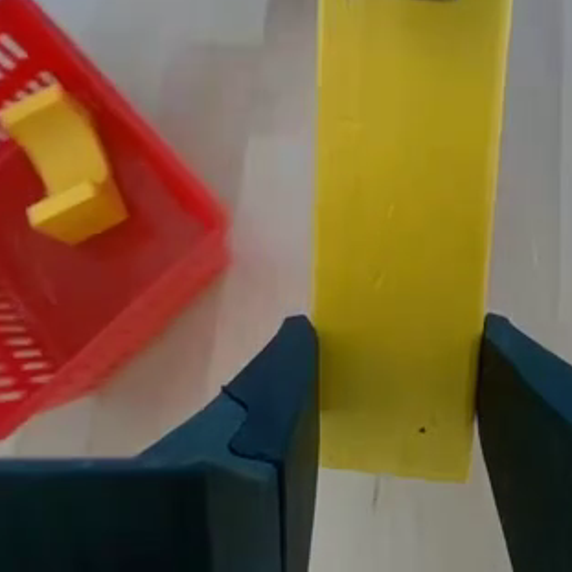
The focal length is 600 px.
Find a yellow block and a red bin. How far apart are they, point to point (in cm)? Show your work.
Yellow block: at (412, 50), depth ≈ 9.1 cm
Red bin: at (32, 311), depth ≈ 27.3 cm
Difference in the image plane ≈ 16.5 cm
Depth difference = 27.3 - 9.1 = 18.2 cm
Straight-line distance = √(difference in the image plane² + depth difference²) = √(16.5² + 18.2²) = 24.6 cm
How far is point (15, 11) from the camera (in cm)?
24.9
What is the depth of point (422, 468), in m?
0.102
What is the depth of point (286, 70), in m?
0.290
